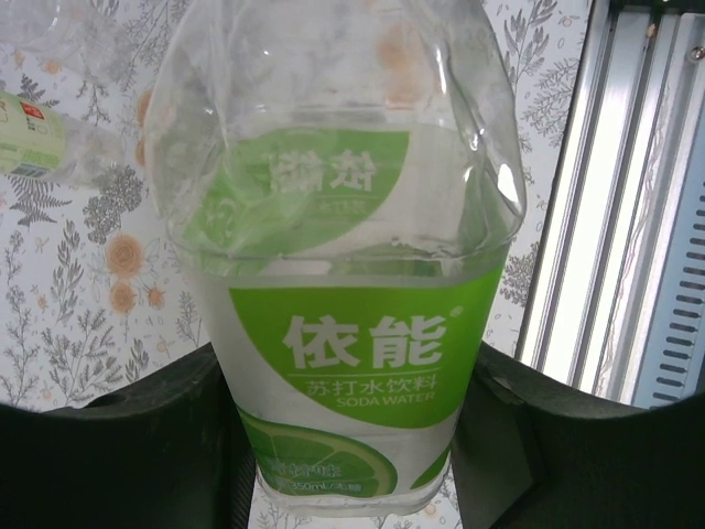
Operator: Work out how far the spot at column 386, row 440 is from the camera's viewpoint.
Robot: 8.9 centimetres.
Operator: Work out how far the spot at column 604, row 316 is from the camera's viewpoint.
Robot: 34.2 centimetres.
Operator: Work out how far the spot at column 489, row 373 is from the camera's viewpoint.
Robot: 9.0 centimetres.
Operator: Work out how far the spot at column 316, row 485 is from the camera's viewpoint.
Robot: 10.2 centimetres.
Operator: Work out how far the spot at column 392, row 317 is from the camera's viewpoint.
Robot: 6.6 centimetres.
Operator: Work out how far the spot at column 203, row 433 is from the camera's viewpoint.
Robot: 8.2 centimetres.
